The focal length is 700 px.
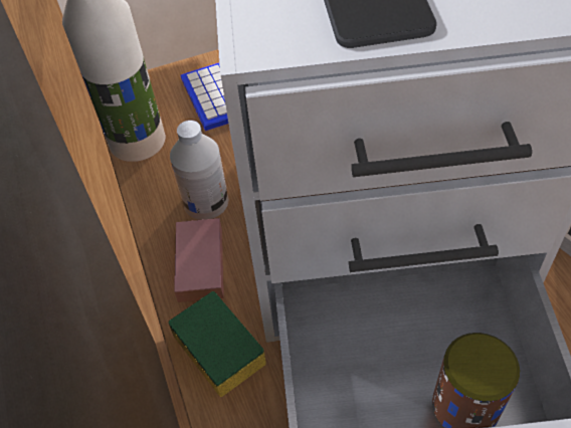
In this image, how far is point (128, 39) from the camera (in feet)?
2.957

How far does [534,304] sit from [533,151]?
23.4 centimetres

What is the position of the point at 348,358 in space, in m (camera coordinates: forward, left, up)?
(0.824, -0.074, -0.171)

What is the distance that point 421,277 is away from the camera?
0.885 meters

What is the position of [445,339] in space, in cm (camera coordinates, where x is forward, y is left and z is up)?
(83.2, -19.1, -14.9)

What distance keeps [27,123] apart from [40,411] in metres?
0.491

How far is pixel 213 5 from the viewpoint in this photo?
56.27 inches

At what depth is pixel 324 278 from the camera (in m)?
0.876

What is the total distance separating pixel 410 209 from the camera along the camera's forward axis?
651mm

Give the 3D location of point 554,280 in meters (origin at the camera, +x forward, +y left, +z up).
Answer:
(0.888, -0.341, -0.085)

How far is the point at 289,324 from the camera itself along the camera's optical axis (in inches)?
33.70

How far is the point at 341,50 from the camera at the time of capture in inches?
20.67

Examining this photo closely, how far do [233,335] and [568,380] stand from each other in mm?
366

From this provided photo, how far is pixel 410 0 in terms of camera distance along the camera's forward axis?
0.543m

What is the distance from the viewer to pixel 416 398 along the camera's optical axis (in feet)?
2.591
